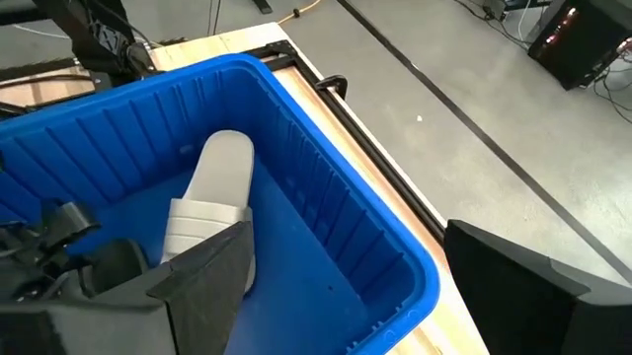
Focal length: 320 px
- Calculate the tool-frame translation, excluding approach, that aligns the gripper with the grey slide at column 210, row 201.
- 0.172 meters left and 0.140 meters down
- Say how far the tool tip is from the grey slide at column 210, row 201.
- 0.395 meters
